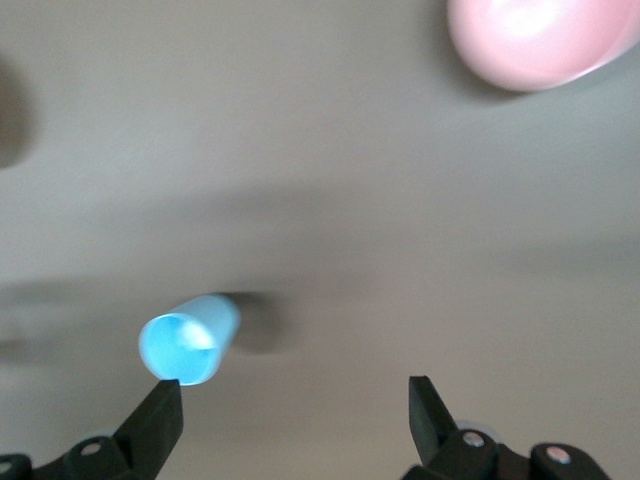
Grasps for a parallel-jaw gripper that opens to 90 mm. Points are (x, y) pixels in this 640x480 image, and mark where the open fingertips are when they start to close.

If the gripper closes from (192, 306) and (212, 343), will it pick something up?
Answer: No

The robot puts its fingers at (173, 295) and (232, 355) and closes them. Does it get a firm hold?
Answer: Yes

